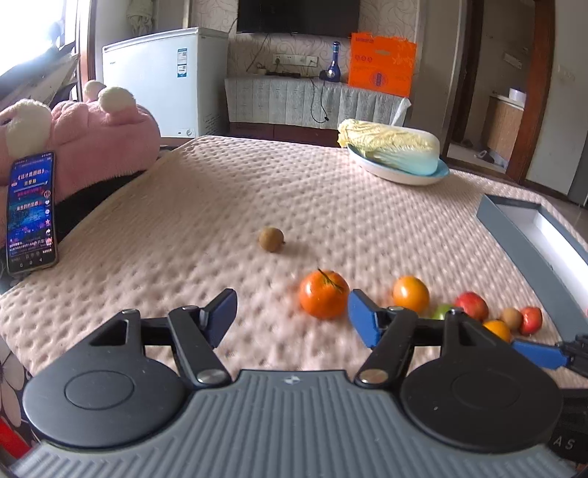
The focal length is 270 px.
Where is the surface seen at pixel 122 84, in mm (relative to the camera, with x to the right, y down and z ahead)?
(-1222, -1043, 1473)

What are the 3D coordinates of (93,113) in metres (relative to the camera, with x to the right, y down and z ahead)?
(-0.310, -0.182, 0.312)

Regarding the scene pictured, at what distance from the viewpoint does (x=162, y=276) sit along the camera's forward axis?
9.18 inches

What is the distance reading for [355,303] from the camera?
0.437 ft

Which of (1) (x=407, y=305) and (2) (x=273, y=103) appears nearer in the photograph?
(1) (x=407, y=305)

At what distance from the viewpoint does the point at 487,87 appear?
2510mm

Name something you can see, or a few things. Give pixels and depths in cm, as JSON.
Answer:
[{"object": "small brown fruit", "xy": [271, 239], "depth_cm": 27.2}, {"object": "quilted table", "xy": [220, 206], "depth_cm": 34.2}, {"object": "stemmed tangerine", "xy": [323, 298], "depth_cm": 20.2}]

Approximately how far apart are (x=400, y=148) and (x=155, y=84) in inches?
68.08

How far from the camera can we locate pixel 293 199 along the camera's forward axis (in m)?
0.374

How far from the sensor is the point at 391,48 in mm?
1329

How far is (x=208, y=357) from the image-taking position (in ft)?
0.221

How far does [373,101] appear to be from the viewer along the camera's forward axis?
1.568m

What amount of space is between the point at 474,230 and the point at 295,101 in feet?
5.248

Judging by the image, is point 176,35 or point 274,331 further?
point 176,35

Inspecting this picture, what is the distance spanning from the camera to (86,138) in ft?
0.960

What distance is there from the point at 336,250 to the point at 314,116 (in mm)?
1613

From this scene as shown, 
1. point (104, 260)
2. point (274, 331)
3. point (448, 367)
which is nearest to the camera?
point (448, 367)

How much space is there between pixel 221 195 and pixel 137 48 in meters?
1.790
